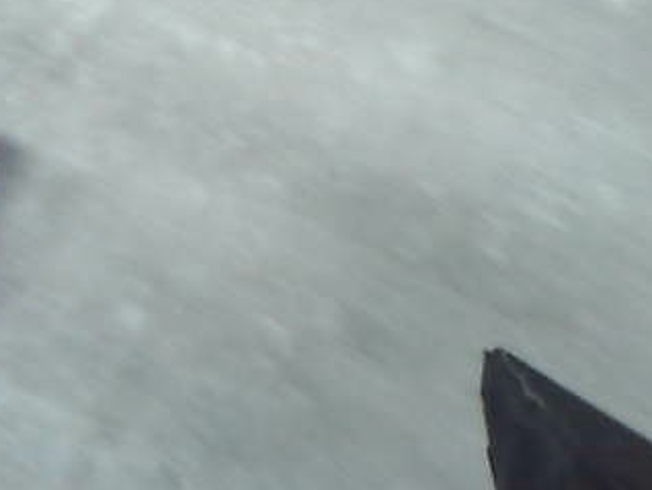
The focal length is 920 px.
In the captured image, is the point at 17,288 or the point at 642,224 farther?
the point at 642,224

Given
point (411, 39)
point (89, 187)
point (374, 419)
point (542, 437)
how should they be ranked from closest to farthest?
point (542, 437), point (374, 419), point (89, 187), point (411, 39)

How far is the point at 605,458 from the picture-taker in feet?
0.33

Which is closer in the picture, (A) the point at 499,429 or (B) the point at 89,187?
(A) the point at 499,429

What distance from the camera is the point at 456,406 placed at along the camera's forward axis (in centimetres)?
32.1

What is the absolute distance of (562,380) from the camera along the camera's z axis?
32.7 centimetres

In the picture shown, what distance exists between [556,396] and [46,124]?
0.904ft

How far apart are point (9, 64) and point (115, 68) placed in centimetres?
4.3

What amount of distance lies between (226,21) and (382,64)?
0.07 m

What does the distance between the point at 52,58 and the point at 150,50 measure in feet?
0.13

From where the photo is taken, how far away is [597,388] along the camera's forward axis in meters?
0.33

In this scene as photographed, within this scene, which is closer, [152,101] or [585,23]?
[152,101]

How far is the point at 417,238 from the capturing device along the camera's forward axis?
0.34 metres

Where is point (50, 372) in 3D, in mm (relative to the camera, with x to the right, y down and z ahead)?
(-94, 44, 313)

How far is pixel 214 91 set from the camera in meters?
0.36

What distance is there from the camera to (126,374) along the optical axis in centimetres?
31.5

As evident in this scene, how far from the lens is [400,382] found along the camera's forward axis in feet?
1.06

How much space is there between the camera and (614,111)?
368mm

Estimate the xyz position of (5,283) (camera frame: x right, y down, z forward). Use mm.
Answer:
(-114, 14, 323)

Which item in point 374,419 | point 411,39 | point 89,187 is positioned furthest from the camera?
point 411,39

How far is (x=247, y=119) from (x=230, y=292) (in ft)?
0.23

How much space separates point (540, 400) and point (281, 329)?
21.5cm

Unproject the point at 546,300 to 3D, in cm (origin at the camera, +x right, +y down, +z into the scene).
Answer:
(7.6, 1.9, 33.7)
